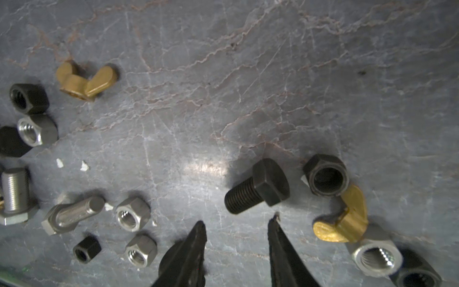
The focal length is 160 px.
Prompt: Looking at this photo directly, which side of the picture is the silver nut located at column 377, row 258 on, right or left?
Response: right

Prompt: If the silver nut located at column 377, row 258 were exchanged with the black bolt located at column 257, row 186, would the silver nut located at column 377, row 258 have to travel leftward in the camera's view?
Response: yes

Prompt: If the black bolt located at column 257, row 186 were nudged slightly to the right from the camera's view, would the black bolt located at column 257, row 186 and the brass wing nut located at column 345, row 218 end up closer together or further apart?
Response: closer together

